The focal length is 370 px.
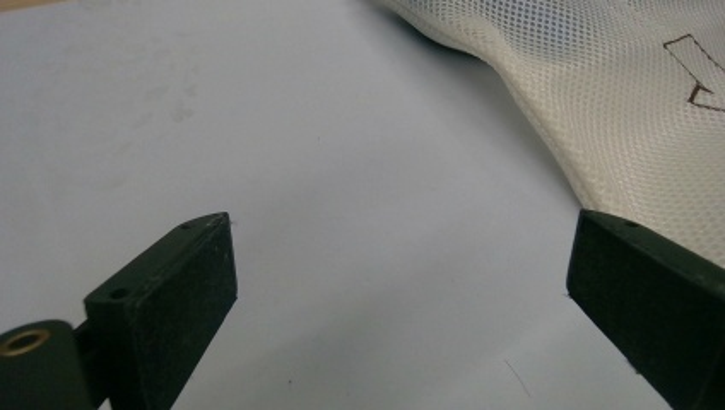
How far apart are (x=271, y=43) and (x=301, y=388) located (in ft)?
0.737

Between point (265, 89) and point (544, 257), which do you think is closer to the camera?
point (544, 257)

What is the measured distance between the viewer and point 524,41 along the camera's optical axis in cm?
21.6

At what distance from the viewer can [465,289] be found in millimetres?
154

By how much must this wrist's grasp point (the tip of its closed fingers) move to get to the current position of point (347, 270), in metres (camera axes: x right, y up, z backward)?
(-0.016, -0.021, -0.046)

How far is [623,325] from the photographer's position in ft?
0.256

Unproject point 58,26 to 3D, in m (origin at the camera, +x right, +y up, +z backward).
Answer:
(-0.230, 0.135, -0.279)

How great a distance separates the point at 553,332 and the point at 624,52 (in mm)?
183

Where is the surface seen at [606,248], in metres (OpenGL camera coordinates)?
(0.054, -0.010, -0.082)

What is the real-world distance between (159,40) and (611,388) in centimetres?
32.8

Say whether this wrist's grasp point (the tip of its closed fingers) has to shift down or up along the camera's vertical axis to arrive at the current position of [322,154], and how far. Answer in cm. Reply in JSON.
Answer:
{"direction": "up", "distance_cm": 3.5}

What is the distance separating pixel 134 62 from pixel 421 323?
252mm

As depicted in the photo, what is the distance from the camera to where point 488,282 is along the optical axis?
15.6 cm

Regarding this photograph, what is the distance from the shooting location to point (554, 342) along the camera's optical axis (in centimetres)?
14.1

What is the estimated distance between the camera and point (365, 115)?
0.708 feet

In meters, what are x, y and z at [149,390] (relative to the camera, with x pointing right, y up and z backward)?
(-0.037, -0.032, -0.064)

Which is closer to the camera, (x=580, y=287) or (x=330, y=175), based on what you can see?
(x=580, y=287)

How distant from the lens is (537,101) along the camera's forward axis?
0.603 ft

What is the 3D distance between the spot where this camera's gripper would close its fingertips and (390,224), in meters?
0.059

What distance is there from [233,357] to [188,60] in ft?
0.667

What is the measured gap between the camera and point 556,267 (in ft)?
0.524

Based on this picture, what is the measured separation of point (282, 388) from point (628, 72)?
248mm

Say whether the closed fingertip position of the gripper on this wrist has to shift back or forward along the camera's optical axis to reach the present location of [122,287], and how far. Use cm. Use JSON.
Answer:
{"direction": "back", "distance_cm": 4.9}

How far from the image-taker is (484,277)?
157mm

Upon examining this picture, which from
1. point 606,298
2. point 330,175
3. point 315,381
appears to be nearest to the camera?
point 606,298

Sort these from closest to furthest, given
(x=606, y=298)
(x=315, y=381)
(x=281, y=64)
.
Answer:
(x=606, y=298) < (x=315, y=381) < (x=281, y=64)

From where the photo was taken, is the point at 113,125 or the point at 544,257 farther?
the point at 113,125
